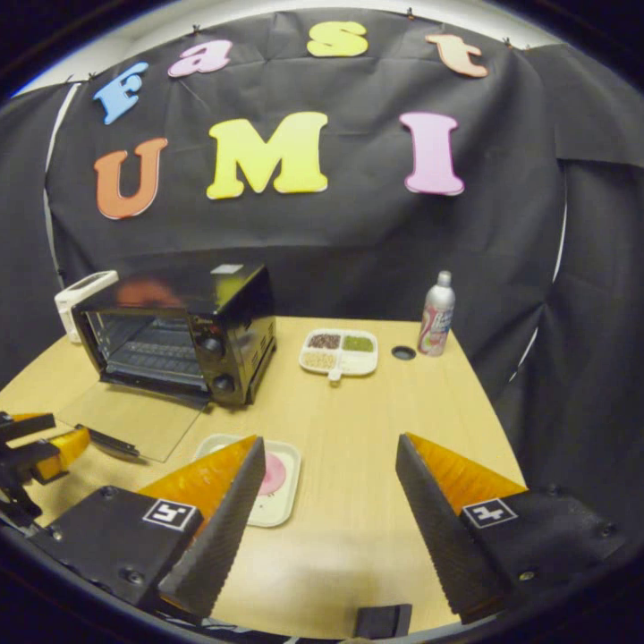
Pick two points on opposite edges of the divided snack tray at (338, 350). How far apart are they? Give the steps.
Physical size ≈ 16.0 cm
Edges: (300, 353), (377, 356)
Size in pixels = √((377 - 300)² + (356 - 353)²) = 77 px
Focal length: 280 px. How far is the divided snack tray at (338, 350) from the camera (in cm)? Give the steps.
Depth = focal length × physical size / size in pixels = 280 × 16.0 / 77 = 58.2 cm
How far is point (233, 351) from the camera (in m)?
0.40
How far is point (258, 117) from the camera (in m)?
0.58
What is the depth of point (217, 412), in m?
0.44
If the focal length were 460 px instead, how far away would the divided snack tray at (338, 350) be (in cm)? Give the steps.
Depth = focal length × physical size / size in pixels = 460 × 16.0 / 77 = 95.6 cm
